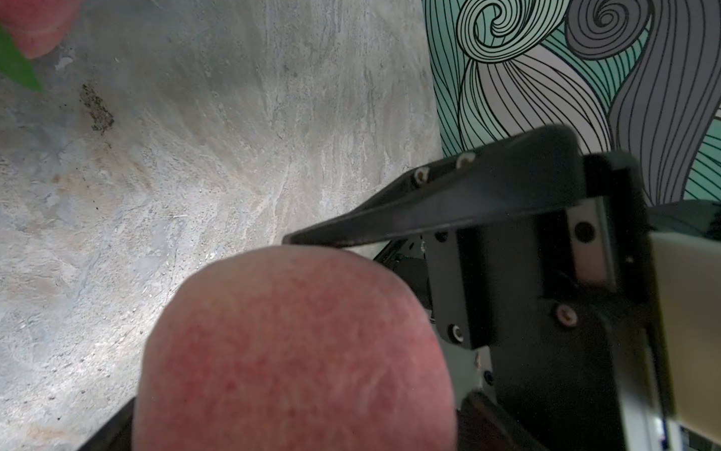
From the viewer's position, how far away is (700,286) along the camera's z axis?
0.11 meters

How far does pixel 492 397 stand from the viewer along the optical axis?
15.9cm

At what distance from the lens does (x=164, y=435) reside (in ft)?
0.20

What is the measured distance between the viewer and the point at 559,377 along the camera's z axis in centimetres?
12.1

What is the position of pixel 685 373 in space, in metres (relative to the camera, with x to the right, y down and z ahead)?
(0.090, 0.039, 0.113)

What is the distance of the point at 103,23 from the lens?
0.640 ft

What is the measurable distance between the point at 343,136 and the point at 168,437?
377 mm

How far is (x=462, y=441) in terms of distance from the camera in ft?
0.32

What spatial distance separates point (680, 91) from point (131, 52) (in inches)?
26.60

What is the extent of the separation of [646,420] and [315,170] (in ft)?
1.02

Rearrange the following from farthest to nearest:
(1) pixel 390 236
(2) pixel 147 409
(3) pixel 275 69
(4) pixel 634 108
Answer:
(4) pixel 634 108 > (3) pixel 275 69 > (1) pixel 390 236 > (2) pixel 147 409

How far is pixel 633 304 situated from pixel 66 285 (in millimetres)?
274

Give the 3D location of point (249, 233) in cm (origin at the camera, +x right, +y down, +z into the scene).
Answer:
(-10.4, 0.7, 30.2)

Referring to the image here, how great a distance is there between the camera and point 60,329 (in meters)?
0.18

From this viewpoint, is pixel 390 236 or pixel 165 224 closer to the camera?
pixel 390 236

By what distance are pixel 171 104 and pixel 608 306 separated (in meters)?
0.27

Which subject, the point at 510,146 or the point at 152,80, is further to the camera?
the point at 152,80

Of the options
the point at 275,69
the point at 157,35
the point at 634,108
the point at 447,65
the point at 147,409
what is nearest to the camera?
the point at 147,409

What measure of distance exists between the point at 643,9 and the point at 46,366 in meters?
0.74

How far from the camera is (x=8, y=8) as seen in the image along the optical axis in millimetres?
121

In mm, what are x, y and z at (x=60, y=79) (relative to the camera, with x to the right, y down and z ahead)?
(-184, -84, 178)

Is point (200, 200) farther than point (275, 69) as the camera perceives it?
No

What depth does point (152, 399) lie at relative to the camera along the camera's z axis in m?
0.06
